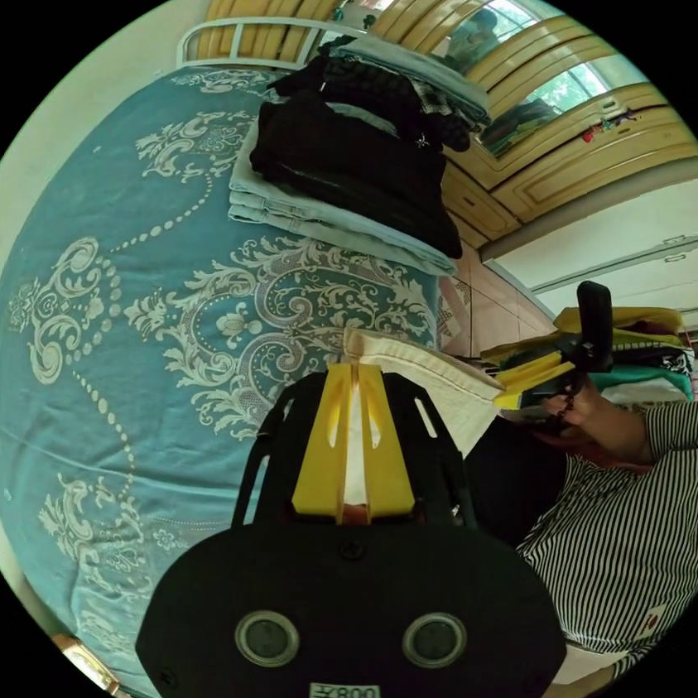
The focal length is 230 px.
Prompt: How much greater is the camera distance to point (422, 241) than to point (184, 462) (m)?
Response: 0.233

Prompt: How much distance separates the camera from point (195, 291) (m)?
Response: 0.480

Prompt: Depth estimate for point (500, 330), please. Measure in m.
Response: 2.633

